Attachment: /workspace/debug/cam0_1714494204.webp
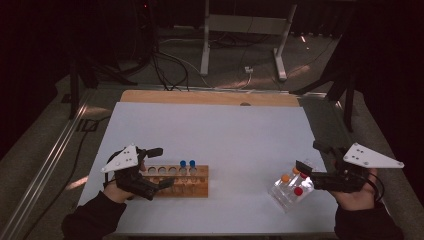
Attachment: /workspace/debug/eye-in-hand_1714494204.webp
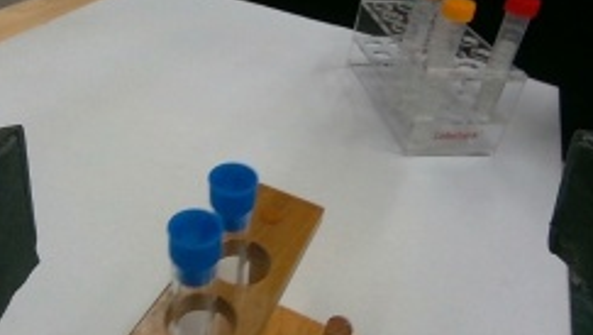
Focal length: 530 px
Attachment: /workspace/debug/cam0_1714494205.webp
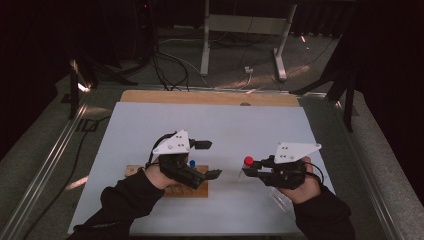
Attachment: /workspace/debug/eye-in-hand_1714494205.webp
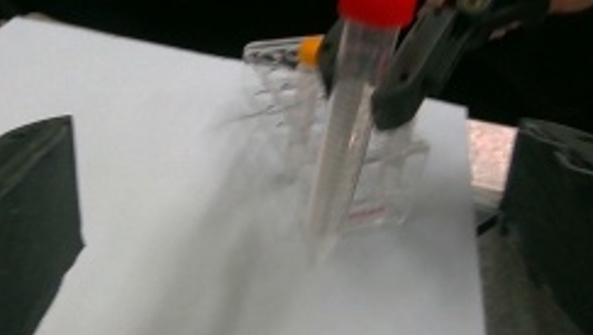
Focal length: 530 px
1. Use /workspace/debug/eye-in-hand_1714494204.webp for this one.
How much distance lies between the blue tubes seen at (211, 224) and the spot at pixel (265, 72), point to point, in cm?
36.6 cm
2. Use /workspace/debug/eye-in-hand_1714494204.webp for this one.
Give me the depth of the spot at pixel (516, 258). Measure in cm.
35.4 cm
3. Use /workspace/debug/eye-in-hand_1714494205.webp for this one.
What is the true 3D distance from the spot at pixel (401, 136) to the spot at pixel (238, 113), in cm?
17.8 cm
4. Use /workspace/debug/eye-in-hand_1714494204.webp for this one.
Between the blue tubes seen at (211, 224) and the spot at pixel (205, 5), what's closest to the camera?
The blue tubes seen at (211, 224)
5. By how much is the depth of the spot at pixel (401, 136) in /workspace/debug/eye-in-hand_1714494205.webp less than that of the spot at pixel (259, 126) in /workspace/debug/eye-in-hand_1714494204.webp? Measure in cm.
7.2 cm
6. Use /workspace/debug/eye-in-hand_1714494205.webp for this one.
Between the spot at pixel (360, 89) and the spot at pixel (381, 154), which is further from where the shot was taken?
The spot at pixel (381, 154)
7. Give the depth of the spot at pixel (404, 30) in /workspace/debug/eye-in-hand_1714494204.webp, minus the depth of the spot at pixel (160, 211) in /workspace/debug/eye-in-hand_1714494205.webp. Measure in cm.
7.6 cm
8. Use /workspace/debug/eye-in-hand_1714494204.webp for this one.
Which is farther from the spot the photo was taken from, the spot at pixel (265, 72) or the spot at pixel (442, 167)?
The spot at pixel (265, 72)
